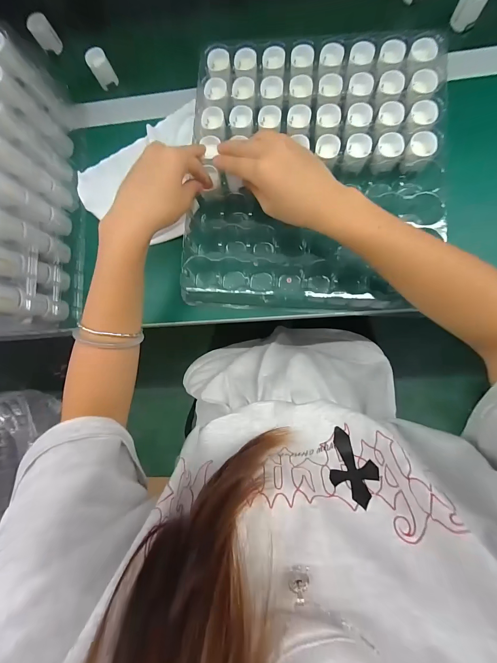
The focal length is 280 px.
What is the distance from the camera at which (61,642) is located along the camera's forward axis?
13.4cm

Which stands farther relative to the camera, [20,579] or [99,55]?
[99,55]

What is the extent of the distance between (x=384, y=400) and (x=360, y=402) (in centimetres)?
5.0

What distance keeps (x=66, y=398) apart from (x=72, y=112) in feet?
1.343

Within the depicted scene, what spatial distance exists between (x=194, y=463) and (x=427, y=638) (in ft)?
0.640

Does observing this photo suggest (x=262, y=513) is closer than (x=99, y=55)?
Yes

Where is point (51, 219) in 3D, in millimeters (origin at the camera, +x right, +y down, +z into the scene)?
(-253, -143, 358)

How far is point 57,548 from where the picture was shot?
0.158 meters

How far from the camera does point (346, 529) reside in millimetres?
188

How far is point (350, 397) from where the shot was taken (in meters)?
0.391

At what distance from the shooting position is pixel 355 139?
1.111ft

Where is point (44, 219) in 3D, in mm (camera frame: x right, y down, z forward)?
(-254, -139, 349)

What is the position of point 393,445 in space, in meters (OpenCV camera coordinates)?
(0.114, 0.090, 0.221)

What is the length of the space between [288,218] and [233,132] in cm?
16.7

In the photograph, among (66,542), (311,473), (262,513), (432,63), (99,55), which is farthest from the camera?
(99,55)

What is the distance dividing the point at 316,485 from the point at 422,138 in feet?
1.296

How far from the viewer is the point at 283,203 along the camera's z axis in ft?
0.914

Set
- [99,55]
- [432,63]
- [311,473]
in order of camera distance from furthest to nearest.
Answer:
[99,55] → [432,63] → [311,473]

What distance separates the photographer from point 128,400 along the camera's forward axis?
1.014ft

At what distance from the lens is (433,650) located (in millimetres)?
133

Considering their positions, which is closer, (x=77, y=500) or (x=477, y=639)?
(x=477, y=639)

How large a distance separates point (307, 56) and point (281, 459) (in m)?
0.478

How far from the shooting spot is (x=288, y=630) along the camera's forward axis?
143mm
